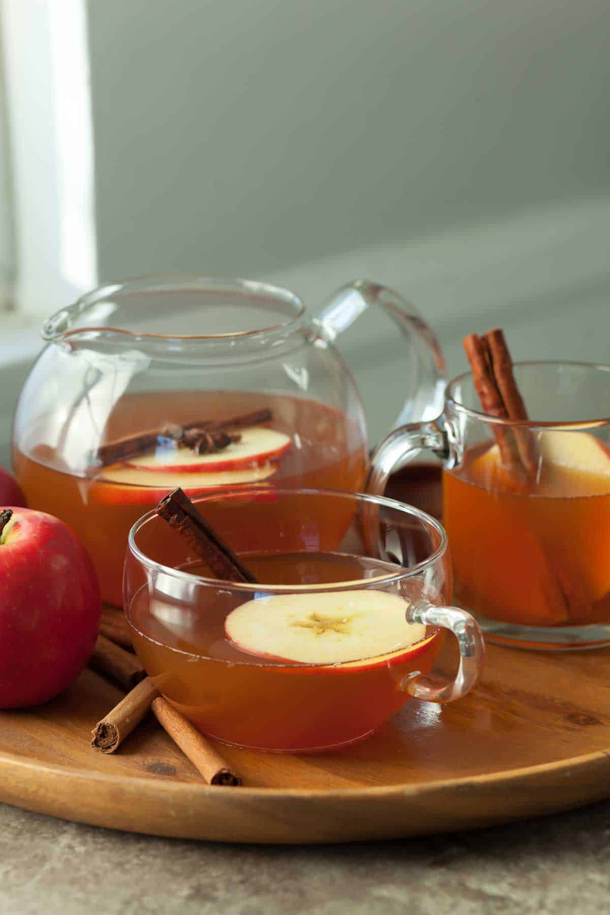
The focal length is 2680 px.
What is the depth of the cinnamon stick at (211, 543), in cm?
98.4
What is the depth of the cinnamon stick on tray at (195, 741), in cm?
95.2
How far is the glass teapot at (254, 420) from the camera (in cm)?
106.3
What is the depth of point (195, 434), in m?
1.049
